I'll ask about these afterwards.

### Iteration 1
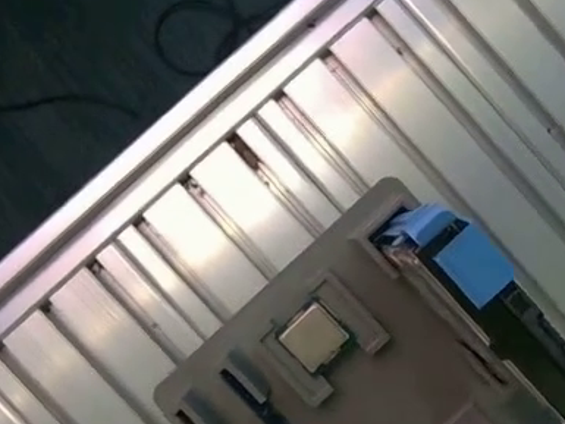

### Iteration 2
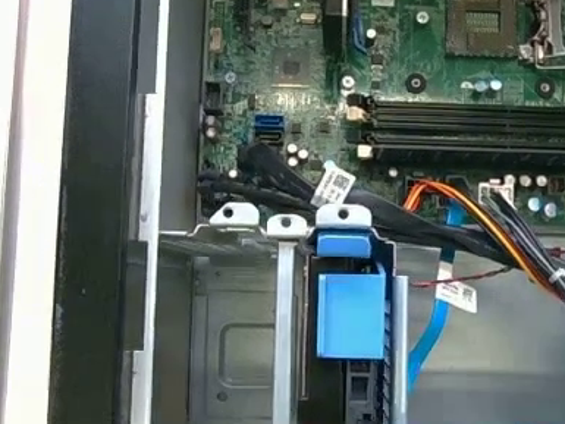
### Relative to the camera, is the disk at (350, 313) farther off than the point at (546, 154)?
nope

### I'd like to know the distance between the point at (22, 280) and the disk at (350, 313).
That's roughly 24.2 cm.

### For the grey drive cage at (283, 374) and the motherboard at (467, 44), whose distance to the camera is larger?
The farther one is the motherboard.

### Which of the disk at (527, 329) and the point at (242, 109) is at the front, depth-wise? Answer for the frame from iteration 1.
That's the disk at (527, 329).

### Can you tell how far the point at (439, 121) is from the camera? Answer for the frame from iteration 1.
It's 37.0 cm away.

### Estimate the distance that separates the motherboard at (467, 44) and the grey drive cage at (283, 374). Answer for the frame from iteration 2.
It's about 23.5 cm.

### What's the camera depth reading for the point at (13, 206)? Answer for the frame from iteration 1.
That's 125.7 cm.

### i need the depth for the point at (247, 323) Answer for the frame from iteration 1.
It's roughly 36.4 cm from the lens.

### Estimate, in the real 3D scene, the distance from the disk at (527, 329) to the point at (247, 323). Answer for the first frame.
About 19.4 cm apart.

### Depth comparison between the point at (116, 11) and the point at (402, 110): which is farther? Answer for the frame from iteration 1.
The farther one is the point at (116, 11).

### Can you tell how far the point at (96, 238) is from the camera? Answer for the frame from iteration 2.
Looks like 17.0 cm.

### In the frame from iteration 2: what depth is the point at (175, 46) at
Estimated at 26.6 cm.

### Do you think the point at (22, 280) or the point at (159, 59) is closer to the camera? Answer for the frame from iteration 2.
It looks like the point at (159, 59) is nearer.

